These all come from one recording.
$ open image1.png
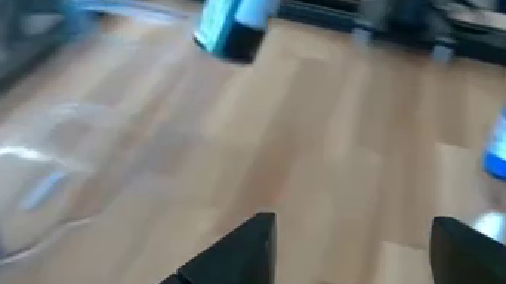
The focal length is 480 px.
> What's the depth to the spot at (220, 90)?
I'd say 0.513 meters.
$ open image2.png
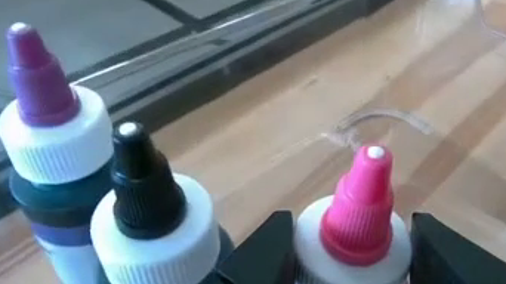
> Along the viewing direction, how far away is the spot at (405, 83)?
0.313 meters.
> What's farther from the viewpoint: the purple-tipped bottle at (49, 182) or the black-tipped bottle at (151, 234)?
My answer is the purple-tipped bottle.
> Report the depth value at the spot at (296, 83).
Roughly 0.314 meters from the viewpoint.
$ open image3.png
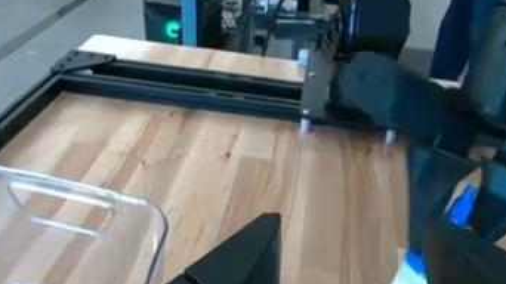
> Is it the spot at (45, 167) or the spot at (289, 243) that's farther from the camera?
The farther one is the spot at (45, 167).
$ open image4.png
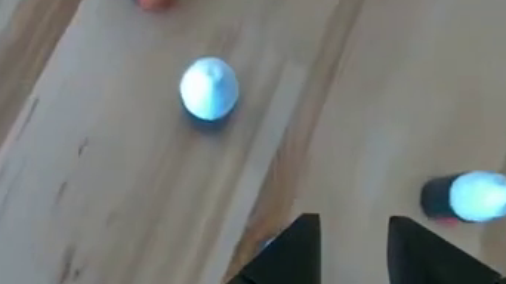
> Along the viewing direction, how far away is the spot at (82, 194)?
0.177 meters or so.
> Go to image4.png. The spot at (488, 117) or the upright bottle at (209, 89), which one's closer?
The upright bottle at (209, 89), by the look of it.
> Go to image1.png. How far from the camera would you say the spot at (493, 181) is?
I'd say 0.421 meters.
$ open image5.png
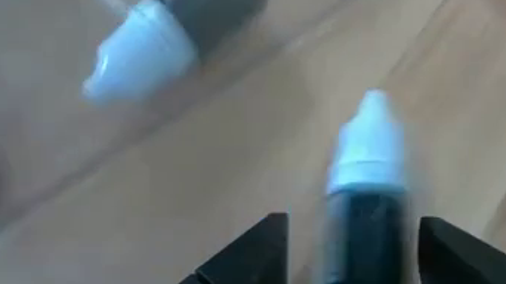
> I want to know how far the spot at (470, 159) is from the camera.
Roughly 0.120 meters from the viewpoint.
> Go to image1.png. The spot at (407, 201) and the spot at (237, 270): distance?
roughly 0.348 meters
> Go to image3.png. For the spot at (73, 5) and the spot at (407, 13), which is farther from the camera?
The spot at (73, 5) is the more distant one.
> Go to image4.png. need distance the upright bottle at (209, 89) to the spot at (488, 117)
I get 0.130 meters.
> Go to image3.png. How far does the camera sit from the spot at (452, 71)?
Around 1.616 meters.
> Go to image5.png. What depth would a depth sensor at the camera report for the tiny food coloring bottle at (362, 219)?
Its depth is about 0.106 meters.
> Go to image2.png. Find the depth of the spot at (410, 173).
It's about 0.251 meters away.
